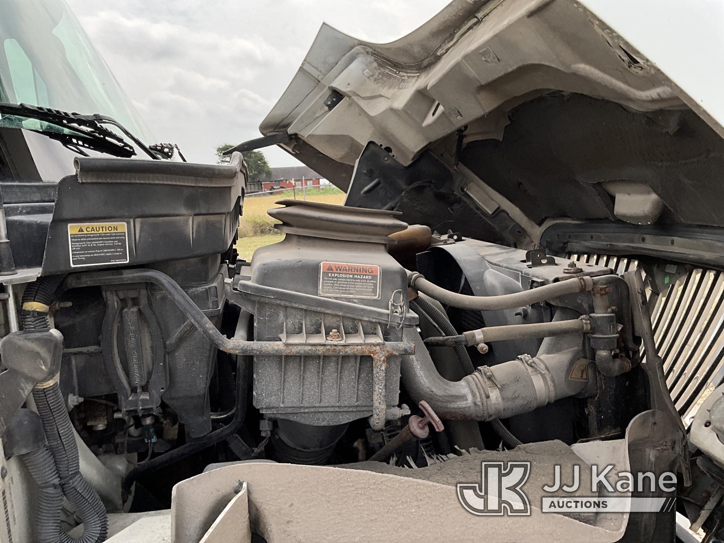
Question: Give me the range from the camera to the engine component at [328, 312]. Answer in meters. A rough figure will do.
Answer: About 1.5 m

Question: Give me the range from the camera to the hose clamp at [491, 393]. Answer in meters. A rough figure will do.
Answer: About 1.7 m

Question: Give me the range from the camera to the wiper arm at [122, 129]. Answer in meters. A rough figure will do.
Answer: About 2.0 m

